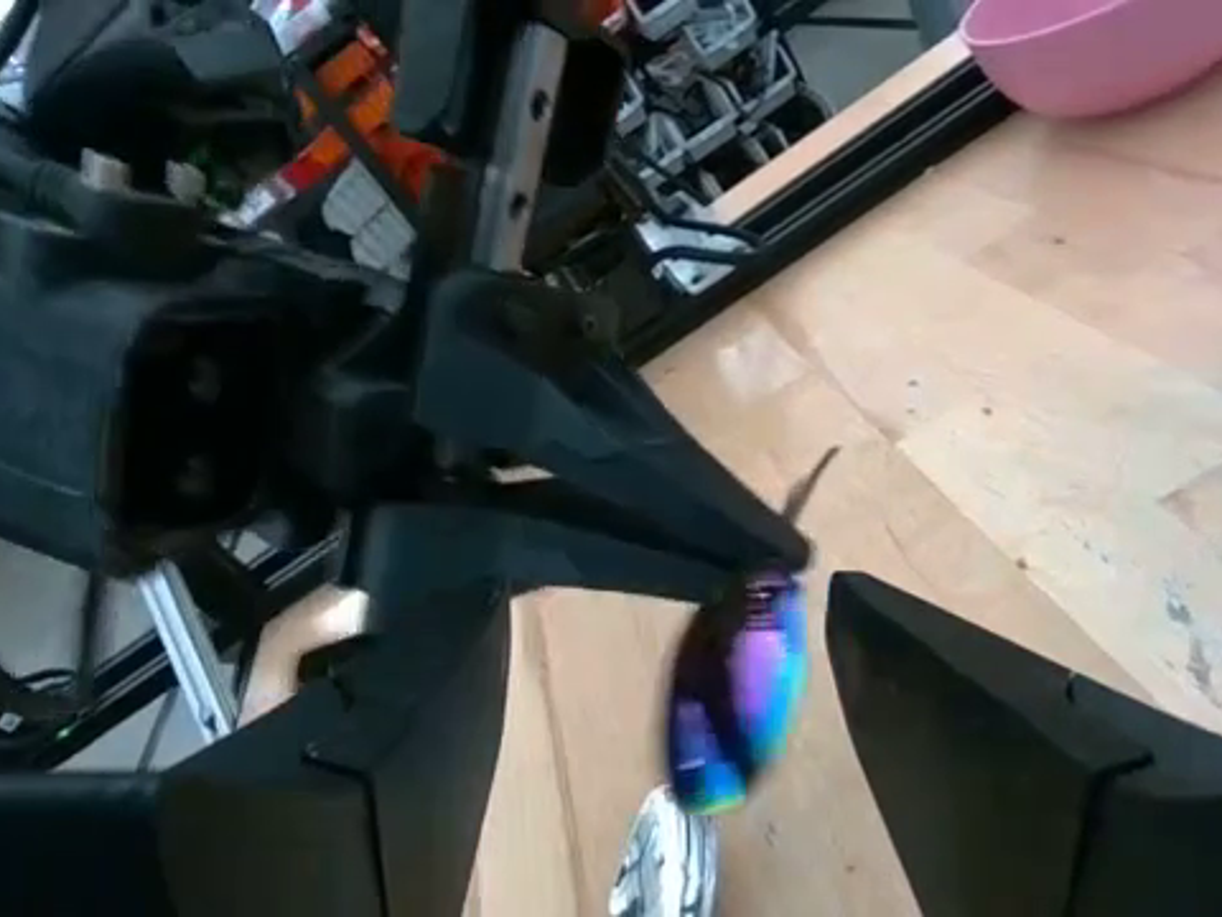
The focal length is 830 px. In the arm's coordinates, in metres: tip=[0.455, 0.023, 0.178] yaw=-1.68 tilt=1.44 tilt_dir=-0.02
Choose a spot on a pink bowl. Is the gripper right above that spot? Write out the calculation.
Pink bowl: at (1083, 59)
Where the gripper would land: (758, 713)
Gap right in the image ≈ 0.221 m
Gap up in the image ≈ 0.370 m
Image right, in the arm's axes = (cos(yaw), sin(yaw)) = (cos(-1.68), sin(-1.68)) = (-0.109, -0.994)
Image up, in the arm's axes = (-sin(yaw), cos(yaw)) = (0.994, -0.109)
Move = gap right × image right + gap up × image up = 0.221 × (-0.109, -0.994) + 0.370 × (0.994, -0.109) = (0.344, -0.260) m
New position = tip + move = (0.455, 0.023) + (0.344, -0.260) = (0.799, -0.237) m
Distance to move = √(0.344² + (-0.260)²) = 0.431 m
Lined up (within 0.02 m)? 0.431 ≥ 0.02, so no
